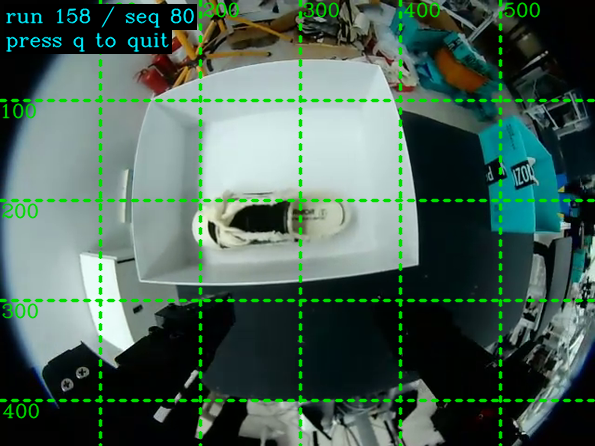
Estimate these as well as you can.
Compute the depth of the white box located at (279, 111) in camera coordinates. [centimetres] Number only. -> 33.9
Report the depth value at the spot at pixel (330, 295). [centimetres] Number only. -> 34.4
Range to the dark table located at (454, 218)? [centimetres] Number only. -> 34.6
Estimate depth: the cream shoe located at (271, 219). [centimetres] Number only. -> 27.5
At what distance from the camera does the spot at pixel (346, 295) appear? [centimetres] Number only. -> 34.4
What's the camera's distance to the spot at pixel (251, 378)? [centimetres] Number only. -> 34.5
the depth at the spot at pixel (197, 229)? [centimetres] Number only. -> 29.1
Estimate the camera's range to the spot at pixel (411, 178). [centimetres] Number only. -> 20.4
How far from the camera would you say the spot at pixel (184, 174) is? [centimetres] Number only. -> 34.0
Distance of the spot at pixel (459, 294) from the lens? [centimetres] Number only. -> 34.7
